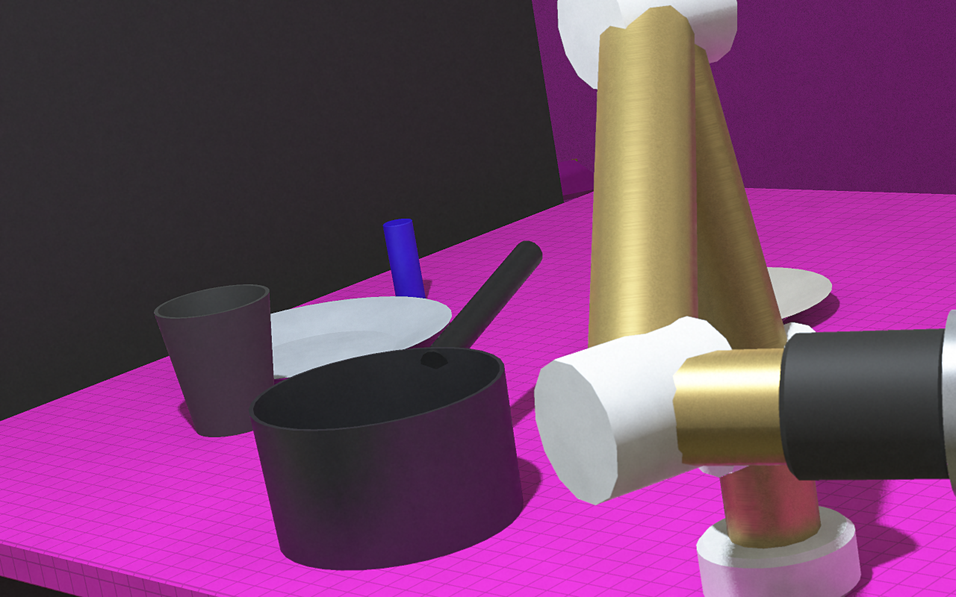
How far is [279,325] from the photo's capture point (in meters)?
2.03

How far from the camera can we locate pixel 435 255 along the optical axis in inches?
88.88

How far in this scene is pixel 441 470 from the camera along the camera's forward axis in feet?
4.66

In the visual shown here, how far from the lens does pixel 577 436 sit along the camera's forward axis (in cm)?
102.6

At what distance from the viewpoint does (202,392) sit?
1.76 m

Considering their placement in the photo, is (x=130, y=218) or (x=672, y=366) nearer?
(x=672, y=366)

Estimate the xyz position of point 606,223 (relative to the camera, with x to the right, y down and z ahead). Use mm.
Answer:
(63, -37, 1109)

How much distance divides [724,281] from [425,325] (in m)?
0.73

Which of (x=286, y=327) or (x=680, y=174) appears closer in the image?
(x=680, y=174)

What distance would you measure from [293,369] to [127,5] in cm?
41.6

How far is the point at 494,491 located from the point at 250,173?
2.733 ft

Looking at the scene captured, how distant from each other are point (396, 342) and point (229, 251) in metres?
0.32

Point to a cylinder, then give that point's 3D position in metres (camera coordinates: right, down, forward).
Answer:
(404, 258), at (-0.067, -0.036, 2.058)

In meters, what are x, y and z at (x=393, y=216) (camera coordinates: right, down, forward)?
(-0.087, -0.086, 2.349)

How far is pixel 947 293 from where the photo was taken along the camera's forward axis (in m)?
1.82

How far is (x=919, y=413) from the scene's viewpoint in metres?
0.97

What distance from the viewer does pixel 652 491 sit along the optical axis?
4.872 feet
